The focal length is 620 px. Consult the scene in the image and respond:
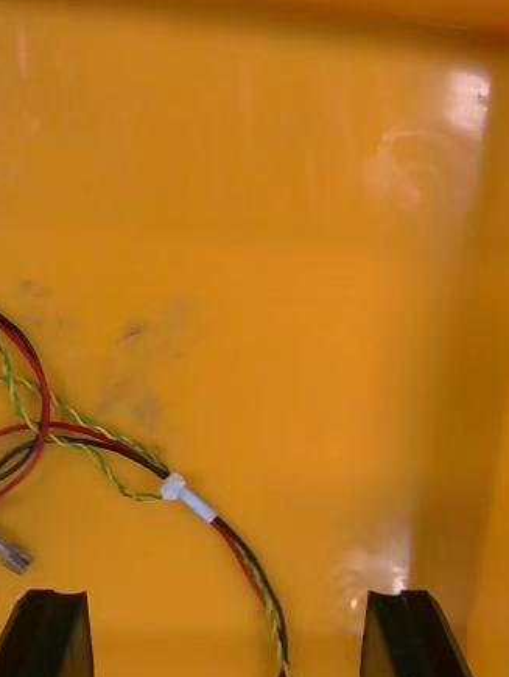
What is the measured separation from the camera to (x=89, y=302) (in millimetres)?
201

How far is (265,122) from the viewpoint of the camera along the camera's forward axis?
196 millimetres

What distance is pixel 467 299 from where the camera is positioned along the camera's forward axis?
8.66 inches

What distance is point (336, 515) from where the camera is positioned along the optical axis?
232 millimetres

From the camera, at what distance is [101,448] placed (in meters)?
0.21

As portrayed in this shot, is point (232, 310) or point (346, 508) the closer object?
point (232, 310)

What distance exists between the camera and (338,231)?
8.18 inches

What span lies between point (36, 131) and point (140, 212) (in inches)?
1.60

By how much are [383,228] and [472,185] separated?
0.112ft

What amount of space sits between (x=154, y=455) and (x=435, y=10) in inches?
6.75

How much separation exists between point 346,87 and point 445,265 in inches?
2.74

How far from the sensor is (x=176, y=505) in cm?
22.1

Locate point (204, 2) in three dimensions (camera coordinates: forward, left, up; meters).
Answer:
(0.186, 0.015, 0.105)

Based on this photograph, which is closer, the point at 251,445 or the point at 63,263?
the point at 63,263

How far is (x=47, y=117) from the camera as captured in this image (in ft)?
0.61

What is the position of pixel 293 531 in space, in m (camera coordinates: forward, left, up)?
(0.230, -0.014, -0.071)

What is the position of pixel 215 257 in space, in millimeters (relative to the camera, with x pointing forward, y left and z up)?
(204, 13, 27)

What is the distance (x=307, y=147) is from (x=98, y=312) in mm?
88

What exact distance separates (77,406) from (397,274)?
4.69 inches

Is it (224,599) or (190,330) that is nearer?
(190,330)

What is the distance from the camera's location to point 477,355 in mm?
225
